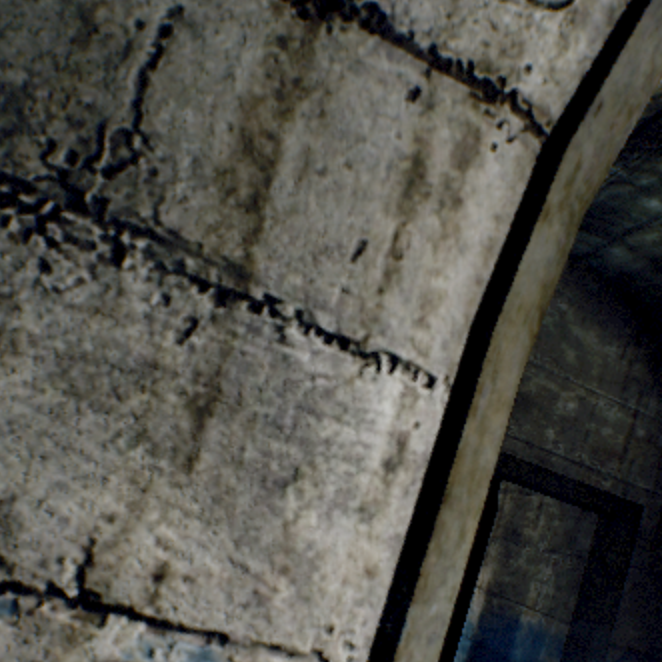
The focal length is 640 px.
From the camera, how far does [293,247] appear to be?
0.70 meters

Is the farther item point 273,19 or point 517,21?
point 517,21

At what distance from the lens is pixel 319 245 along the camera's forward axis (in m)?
0.71

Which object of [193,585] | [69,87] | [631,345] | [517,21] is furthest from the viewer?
[631,345]

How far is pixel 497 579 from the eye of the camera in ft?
12.5

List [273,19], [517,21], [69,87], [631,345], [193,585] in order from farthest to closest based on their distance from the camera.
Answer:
[631,345] > [517,21] > [273,19] > [69,87] > [193,585]

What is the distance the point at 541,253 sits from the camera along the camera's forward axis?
798mm

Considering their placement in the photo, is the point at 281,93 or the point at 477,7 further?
the point at 477,7

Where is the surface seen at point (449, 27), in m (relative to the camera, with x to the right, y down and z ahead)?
(0.14, -0.33, 0.77)

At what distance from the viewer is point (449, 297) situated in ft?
2.43

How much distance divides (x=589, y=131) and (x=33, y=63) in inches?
23.9

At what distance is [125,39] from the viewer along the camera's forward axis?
0.70 metres

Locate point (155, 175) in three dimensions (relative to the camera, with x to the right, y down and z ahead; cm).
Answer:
(-17, -14, 69)

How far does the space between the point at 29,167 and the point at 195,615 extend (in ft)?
1.47

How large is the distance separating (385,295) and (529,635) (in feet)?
10.6

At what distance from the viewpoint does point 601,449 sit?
257cm

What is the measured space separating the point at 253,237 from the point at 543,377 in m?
2.13

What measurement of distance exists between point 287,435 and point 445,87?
0.43m

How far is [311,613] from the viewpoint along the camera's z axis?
2.05 feet

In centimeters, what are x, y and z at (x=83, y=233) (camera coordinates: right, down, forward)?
(-23, -8, 66)

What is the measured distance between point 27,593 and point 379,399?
0.38m

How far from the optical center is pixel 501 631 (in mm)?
3517
